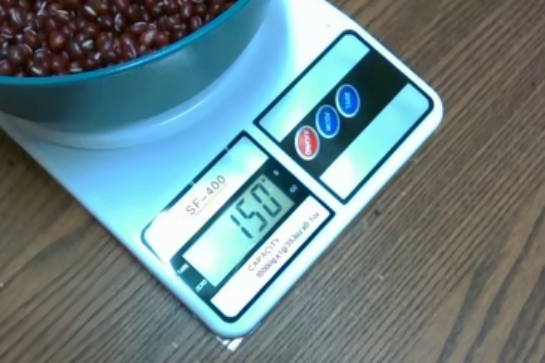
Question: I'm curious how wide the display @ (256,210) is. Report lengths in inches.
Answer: 0.8

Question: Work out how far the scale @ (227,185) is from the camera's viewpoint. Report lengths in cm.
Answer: 21.4

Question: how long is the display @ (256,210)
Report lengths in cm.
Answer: 5.1

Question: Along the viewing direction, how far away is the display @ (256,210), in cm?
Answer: 21.3

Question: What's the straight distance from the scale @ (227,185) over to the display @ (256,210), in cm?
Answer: 1.7

